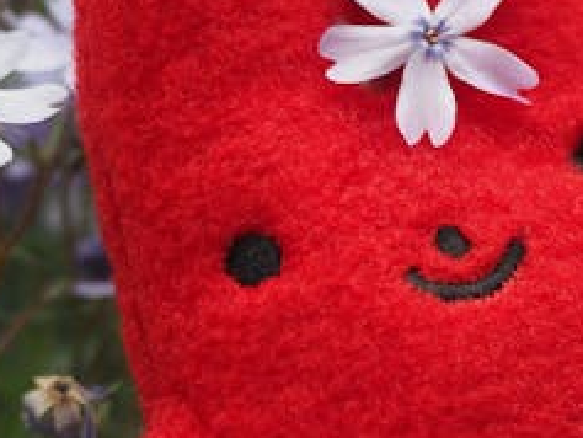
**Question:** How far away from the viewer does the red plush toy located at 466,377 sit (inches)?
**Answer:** I'd say 10.6 in.

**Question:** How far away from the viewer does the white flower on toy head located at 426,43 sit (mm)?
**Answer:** Depth: 275 mm.

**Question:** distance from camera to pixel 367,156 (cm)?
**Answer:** Pixel 367,156 sits about 27.4 cm away.

